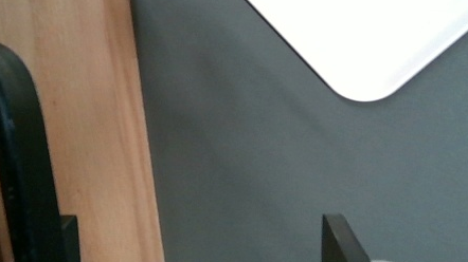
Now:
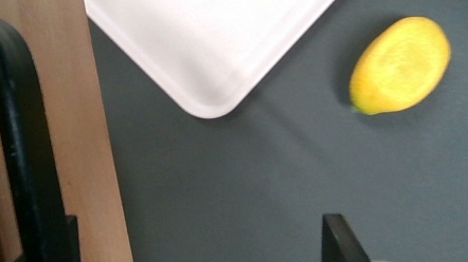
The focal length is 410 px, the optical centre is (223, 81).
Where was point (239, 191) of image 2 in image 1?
[381, 180]
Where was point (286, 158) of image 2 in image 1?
[440, 149]
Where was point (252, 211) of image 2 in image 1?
[393, 202]
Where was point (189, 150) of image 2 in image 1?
[327, 133]
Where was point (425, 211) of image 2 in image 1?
out of view
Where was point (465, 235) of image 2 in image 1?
out of view
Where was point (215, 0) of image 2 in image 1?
out of view
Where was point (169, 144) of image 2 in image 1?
[306, 125]
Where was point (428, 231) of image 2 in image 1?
out of view
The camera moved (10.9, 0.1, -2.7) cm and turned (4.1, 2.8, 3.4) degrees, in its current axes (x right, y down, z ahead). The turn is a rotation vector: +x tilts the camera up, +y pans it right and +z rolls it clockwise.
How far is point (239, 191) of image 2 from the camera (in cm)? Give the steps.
Match in image 1: (381, 180)
Lens distortion: small
Without the rotation = (381, 180) rotated by (-4.1, -2.8, -3.4) degrees = (368, 200)
Parallax in x = 368 - 239 = 129 px
Pixels from centre = 368 - 223 = 145 px
Depth = (focal length × move right - pixels from centre × move ahead) / parallax = (410 × 10.9 - 145 × (-2.7)) / 129 = (4469 - (-391.5)) / 129 = 4860.5 / 129 = 37.7 cm
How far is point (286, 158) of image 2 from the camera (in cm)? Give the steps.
Match in image 1: (440, 149)
Lens distortion: small
Without the rotation = (440, 149) rotated by (-4.1, -2.8, -3.4) degrees = (422, 165)
Parallax in x = 422 - 286 = 136 px
Pixels from centre = 422 - 223 = 199 px
Depth = (focal length × move right - pixels from centre × move ahead) / parallax = (410 × 10.9 - 199 × (-2.7)) / 136 = (4469 - (-537.3)) / 136 = 5006.3 / 136 = 36.8 cm
